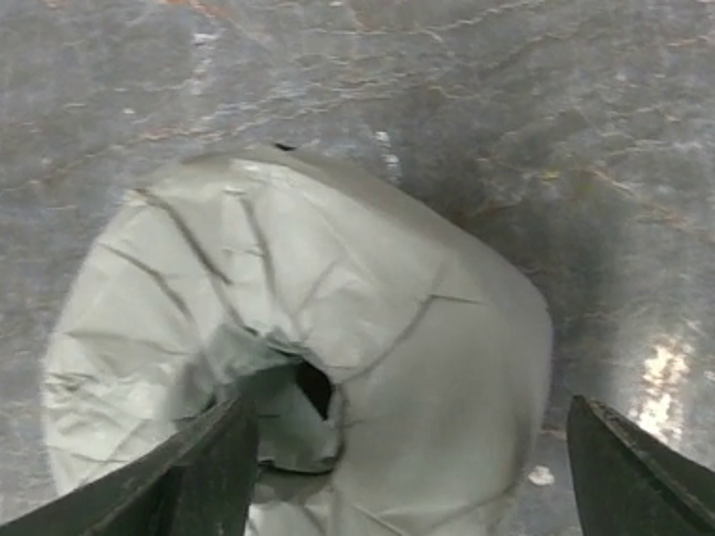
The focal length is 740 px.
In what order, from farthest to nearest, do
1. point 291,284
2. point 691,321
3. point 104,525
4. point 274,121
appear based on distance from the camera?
point 274,121
point 691,321
point 291,284
point 104,525

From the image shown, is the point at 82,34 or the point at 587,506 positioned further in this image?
the point at 82,34

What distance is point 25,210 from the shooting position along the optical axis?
11.66 inches

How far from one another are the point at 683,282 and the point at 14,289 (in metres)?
0.248

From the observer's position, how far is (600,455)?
11.7 centimetres

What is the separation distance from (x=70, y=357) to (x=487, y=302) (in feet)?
0.295

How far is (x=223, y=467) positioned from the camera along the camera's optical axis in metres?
0.124

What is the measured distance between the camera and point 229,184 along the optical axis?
154 mm

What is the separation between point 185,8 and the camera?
0.912 feet

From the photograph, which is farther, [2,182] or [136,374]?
[2,182]

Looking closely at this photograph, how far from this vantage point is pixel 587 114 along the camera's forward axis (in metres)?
0.240

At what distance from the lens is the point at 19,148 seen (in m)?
0.297

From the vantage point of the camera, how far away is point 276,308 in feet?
0.491

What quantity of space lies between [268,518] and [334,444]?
2.1 centimetres

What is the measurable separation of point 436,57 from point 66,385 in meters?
0.160

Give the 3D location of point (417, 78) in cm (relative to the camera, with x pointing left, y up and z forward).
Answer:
(-2.1, 6.5, 25.5)

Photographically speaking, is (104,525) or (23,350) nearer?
(104,525)

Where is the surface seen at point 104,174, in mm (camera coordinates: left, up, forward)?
(94, 35, 287)

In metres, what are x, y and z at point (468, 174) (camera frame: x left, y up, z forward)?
(-0.038, 0.031, 0.250)

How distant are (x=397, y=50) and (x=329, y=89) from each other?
1.08 inches

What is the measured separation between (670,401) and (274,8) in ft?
0.631

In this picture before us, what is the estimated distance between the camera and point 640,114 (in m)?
0.235

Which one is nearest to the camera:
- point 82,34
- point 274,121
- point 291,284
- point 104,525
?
point 104,525
